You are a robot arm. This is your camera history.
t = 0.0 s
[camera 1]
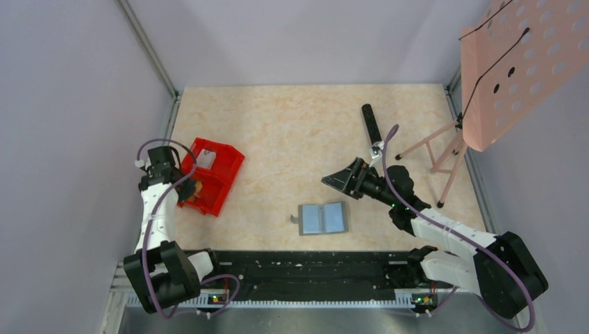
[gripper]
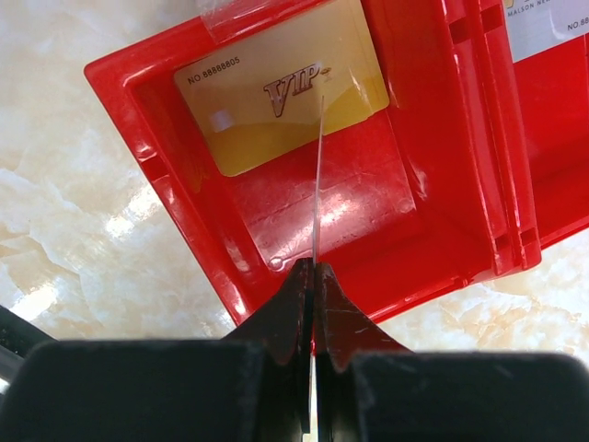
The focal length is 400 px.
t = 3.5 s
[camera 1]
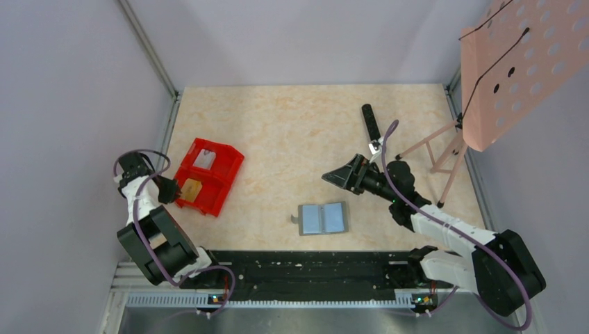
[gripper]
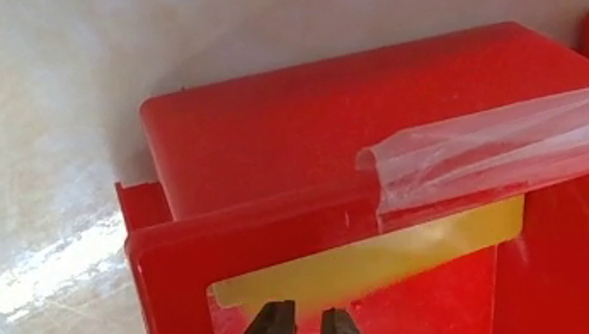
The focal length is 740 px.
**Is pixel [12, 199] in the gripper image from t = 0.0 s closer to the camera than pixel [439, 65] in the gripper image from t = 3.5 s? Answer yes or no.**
No

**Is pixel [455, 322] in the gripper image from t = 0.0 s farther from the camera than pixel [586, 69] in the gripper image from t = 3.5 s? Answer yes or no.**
Yes

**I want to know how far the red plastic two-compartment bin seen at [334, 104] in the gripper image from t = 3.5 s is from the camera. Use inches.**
6.3 inches

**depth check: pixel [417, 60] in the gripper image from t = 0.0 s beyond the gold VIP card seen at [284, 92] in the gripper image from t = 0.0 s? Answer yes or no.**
No

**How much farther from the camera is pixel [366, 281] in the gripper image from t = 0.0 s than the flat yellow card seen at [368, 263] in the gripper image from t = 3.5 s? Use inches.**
1.4 inches

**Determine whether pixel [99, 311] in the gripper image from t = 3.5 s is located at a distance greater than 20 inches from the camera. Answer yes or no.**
No

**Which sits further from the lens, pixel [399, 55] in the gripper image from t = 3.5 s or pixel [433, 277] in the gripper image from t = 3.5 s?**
Pixel [433, 277] in the gripper image from t = 3.5 s

